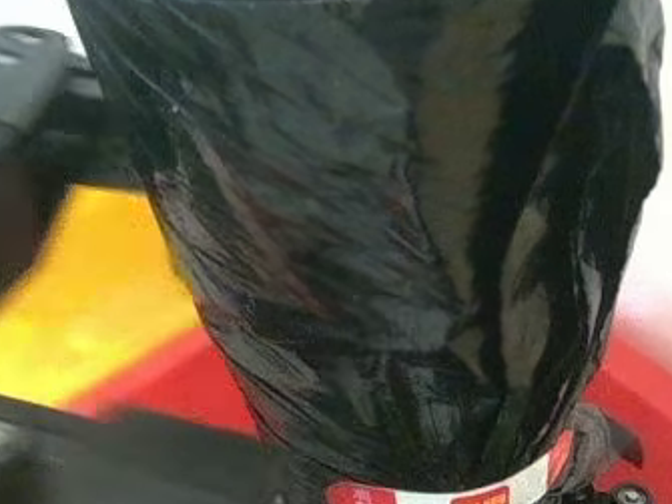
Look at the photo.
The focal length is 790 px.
The distance from the camera to the spot at 438,137 is 6.7cm.
The camera is separated from the spot at 301,197 by 7.1cm.
From where the picture was taken, the spot at 179,163 is about 7.4cm away.
Between the spot at 37,1 and the spot at 390,91, the one that comes first in depth is the spot at 390,91.
Comparing how far the spot at 123,276 and the spot at 644,330 are from the camera, the farther is the spot at 123,276.
